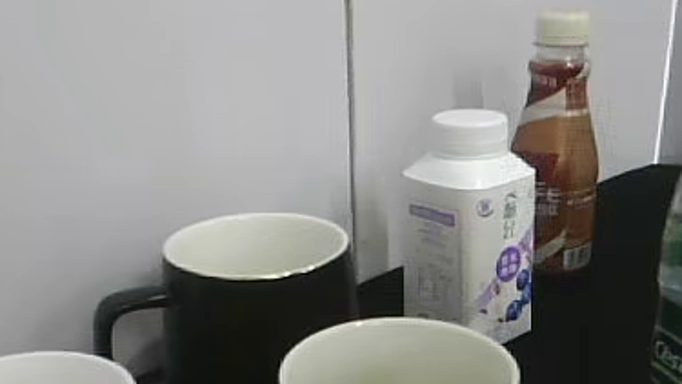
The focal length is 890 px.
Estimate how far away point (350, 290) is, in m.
0.406
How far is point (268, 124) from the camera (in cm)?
49.2
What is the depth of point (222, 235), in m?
0.421
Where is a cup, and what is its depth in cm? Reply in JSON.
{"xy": [251, 281], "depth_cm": 37.1}
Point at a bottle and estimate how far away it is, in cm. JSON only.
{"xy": [555, 131], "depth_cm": 55.6}
